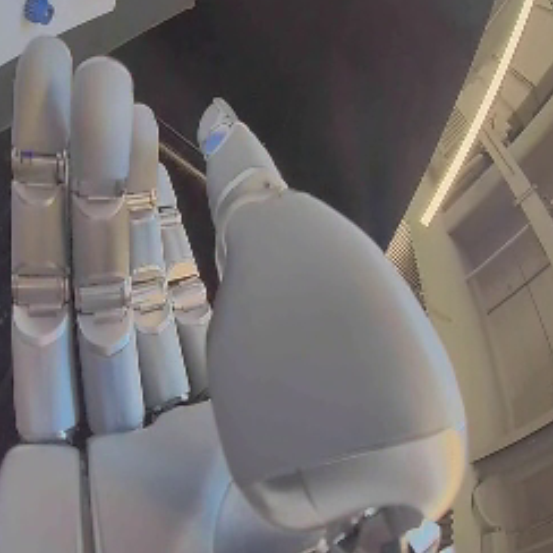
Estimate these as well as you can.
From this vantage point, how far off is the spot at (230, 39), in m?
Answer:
0.959 m from the camera.
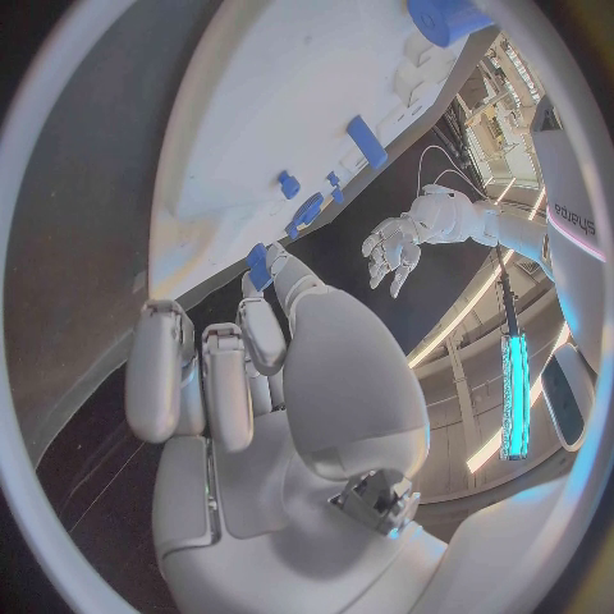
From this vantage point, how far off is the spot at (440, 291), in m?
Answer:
1.116 m from the camera.
